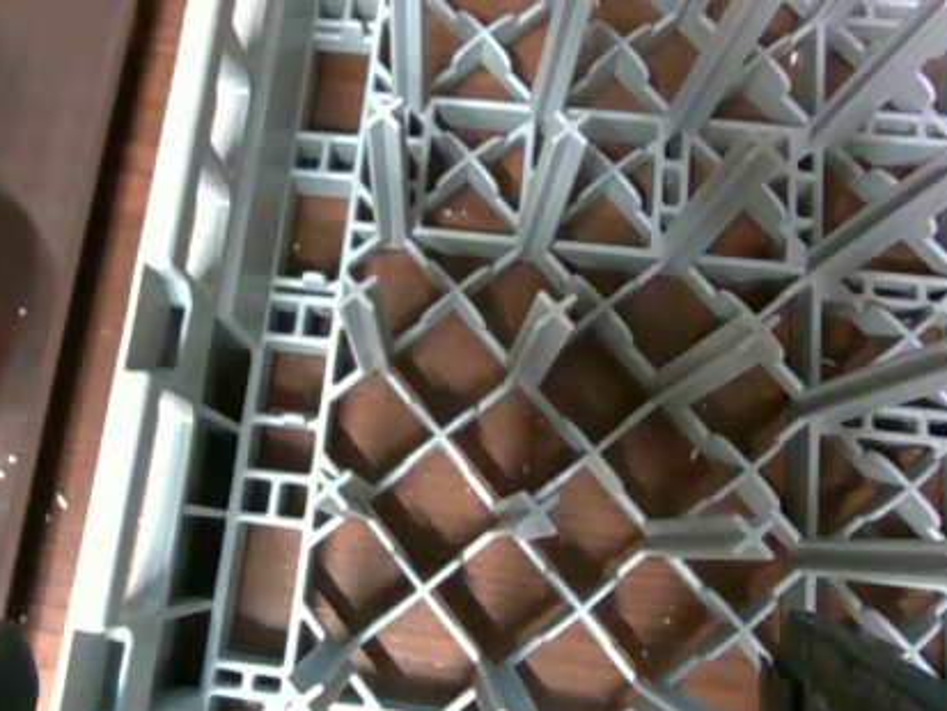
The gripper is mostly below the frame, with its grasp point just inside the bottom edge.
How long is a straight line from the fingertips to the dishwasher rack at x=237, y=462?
18.5 cm
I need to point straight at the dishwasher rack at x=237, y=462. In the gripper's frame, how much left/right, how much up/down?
left: 5.6 cm and down: 5.9 cm
